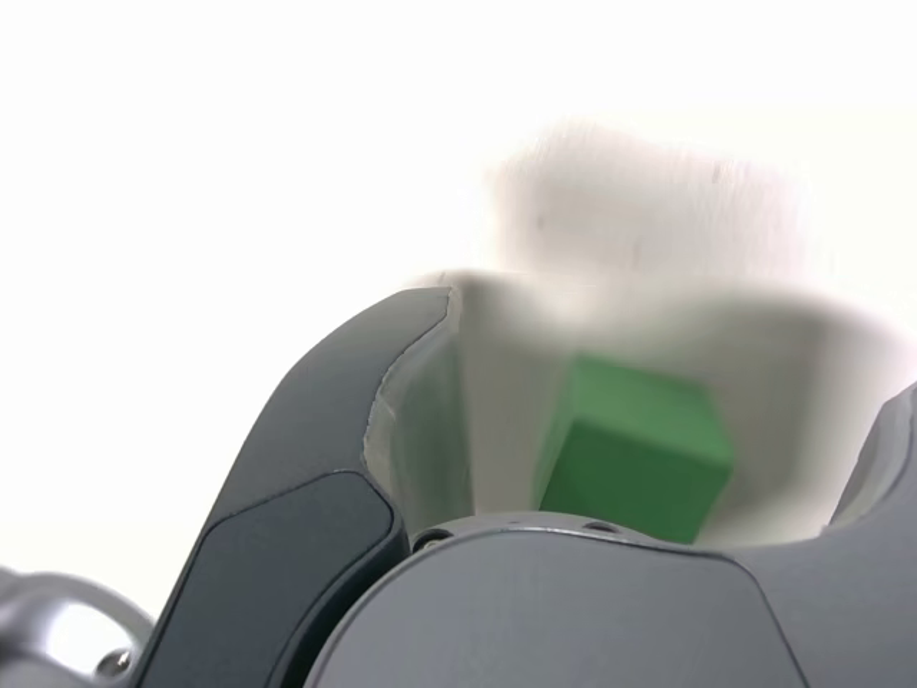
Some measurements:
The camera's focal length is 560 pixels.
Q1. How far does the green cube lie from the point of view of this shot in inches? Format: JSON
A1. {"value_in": 5.2}

